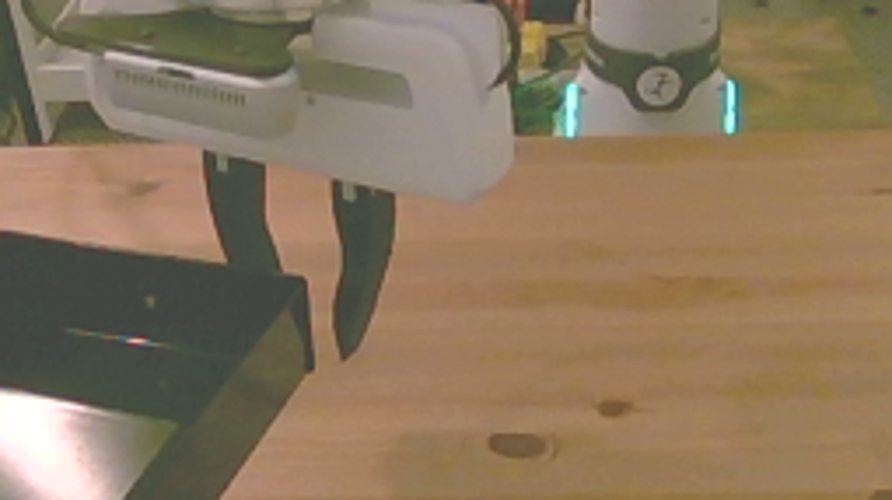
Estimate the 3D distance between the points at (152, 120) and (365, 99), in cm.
11.5
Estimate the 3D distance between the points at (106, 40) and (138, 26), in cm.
1.7
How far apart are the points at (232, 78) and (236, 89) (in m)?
0.005
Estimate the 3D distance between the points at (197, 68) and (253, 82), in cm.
2.9
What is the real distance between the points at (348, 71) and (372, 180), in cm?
4.6
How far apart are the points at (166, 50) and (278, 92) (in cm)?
5.9
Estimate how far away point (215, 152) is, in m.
0.60
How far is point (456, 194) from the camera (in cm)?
54.2
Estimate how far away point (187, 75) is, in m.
0.58
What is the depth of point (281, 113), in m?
0.57
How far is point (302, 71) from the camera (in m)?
0.56
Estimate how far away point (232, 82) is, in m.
0.57
